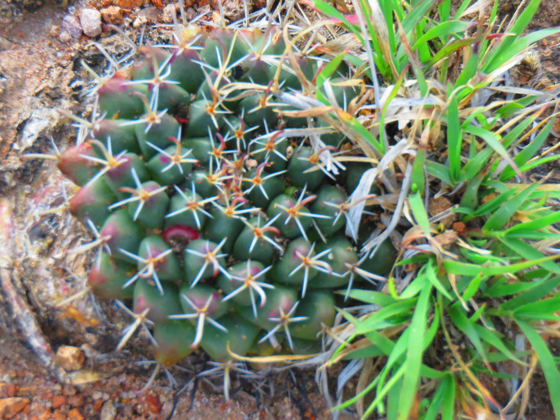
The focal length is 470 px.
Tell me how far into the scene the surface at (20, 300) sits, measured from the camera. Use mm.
166 mm
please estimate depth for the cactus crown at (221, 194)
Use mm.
138 mm
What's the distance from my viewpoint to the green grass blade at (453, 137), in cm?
14.0 cm
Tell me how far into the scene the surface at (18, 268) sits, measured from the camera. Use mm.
167 mm
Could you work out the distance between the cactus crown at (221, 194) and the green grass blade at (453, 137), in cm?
7.0 cm
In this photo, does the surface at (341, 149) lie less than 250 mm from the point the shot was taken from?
yes
